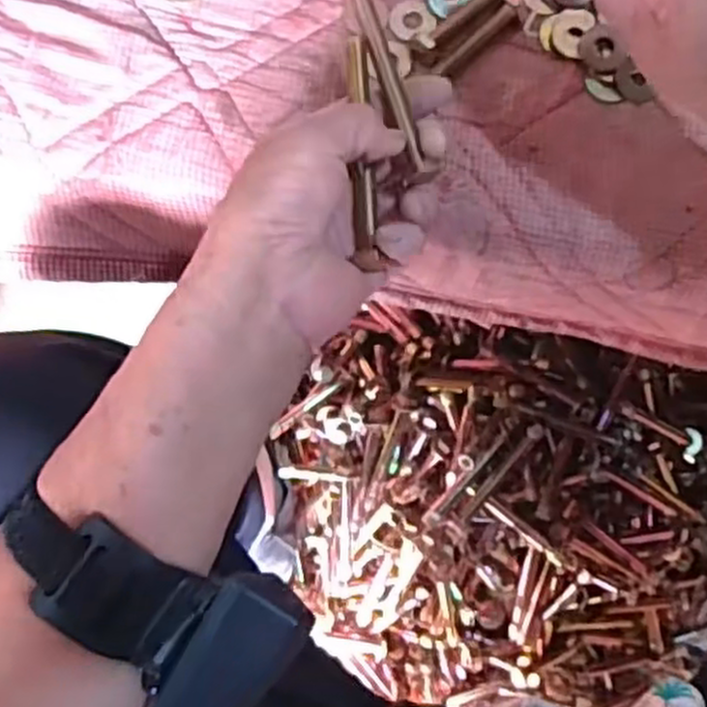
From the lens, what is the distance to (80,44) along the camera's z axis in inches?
15.23

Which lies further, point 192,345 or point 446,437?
point 446,437

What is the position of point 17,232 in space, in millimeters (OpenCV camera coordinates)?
(-181, -65, 414)

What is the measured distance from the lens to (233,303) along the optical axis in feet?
0.924

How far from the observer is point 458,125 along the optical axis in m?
0.386

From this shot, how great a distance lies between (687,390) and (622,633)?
0.238 metres

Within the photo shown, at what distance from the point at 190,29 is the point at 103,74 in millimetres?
51

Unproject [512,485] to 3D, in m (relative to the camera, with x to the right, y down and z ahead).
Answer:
(0.132, 0.108, 0.641)

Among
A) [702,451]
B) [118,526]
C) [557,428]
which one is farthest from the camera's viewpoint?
[702,451]

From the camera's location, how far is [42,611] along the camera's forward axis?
262mm

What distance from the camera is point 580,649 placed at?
693mm

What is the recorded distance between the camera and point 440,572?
2.175 feet

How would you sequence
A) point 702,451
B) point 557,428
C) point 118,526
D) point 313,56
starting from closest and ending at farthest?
point 118,526 < point 313,56 < point 557,428 < point 702,451

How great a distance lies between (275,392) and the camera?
0.968ft

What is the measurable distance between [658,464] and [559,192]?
372 mm

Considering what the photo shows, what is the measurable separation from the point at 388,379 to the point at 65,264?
0.365m

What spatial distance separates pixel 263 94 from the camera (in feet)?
1.275

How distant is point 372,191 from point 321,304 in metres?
0.065

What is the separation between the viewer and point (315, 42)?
0.396 m

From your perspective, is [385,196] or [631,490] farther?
[631,490]

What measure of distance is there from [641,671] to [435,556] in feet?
0.778

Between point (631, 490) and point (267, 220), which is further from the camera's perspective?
point (631, 490)

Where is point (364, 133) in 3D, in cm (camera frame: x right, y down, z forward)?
(0.4, -8.9, 30.7)
